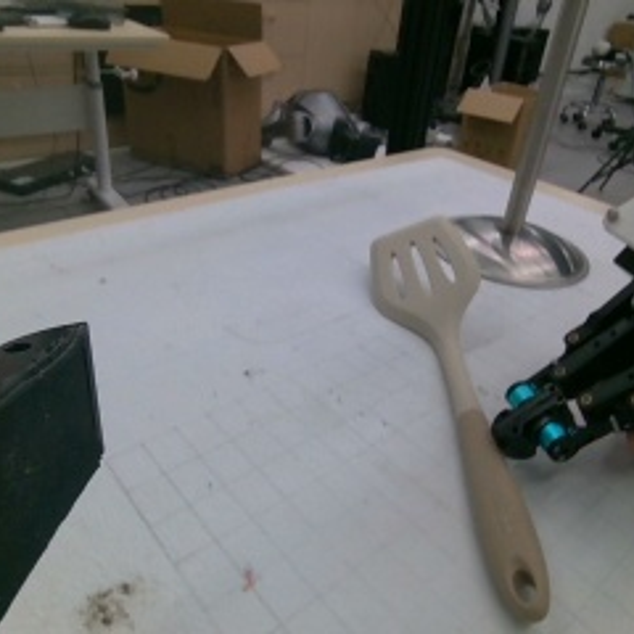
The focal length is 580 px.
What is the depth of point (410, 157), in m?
0.77
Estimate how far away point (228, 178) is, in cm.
232.4
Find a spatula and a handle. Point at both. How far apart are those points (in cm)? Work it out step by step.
Spatula: at (423, 286), depth ≈ 41.8 cm
Handle: at (505, 537), depth ≈ 24.9 cm
Gap in the image plane ≈ 11.8 cm
Depth gap = 41.8 - 24.9 = 16.9 cm
Distance = √(gap in the image plane² + depth gap²) = √(11.8² + 16.9²) = 20.6 cm
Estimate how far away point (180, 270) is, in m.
0.46
